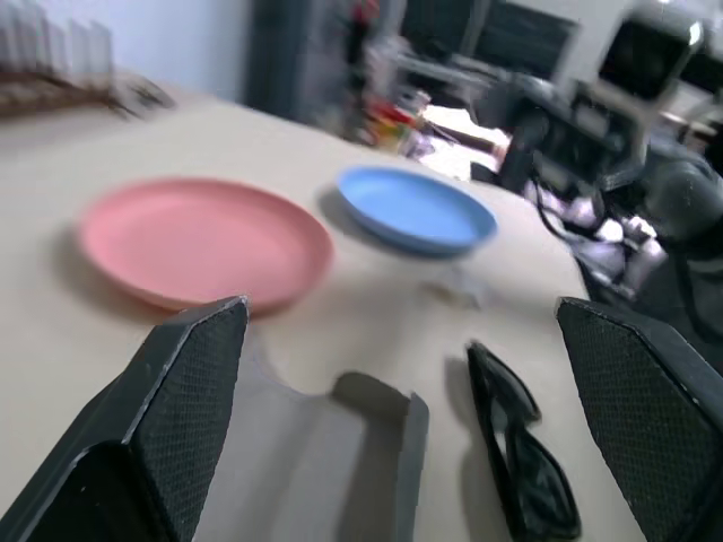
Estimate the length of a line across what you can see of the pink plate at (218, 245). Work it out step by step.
Physical size ≈ 18.8 cm
Opposite edges: (80, 238), (332, 251)
Size in the image = √((332 − 80)² + (251 − 238)²) = 252 px
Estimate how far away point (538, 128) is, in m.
0.275
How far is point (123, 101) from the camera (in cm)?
61.7
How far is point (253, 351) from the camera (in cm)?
28.7
